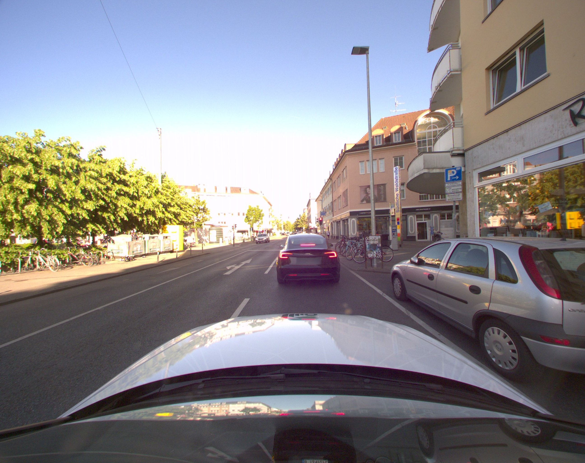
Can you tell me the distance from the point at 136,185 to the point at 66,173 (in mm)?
4814

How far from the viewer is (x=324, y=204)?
167 ft

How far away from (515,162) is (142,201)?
20.4m

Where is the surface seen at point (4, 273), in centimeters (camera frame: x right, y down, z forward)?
(-1253, 183, 938)

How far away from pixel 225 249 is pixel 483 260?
2314 centimetres

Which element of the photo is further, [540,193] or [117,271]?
[540,193]

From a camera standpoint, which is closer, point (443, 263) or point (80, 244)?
point (443, 263)

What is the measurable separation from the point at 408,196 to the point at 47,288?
28.0 meters

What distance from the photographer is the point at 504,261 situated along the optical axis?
94.4 inches

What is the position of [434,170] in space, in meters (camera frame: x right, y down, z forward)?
(5.48, -2.33, 8.72)

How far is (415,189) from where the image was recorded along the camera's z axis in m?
12.6

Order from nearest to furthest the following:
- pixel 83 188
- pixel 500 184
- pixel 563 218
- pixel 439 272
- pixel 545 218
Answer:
pixel 439 272 → pixel 563 218 → pixel 545 218 → pixel 500 184 → pixel 83 188

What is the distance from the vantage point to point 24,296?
6219 millimetres

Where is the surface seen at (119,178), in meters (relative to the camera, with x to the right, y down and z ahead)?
(-11.68, -3.35, 14.46)

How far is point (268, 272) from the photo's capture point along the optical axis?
8.37 meters

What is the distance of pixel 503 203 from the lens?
323 inches

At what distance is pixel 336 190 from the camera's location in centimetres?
3575

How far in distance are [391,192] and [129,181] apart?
82.2 ft

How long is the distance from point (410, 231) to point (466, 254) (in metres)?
24.4

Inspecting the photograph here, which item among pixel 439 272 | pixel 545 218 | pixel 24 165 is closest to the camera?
pixel 439 272

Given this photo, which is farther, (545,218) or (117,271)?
(117,271)

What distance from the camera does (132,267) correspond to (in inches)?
454

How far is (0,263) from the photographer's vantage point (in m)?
9.36
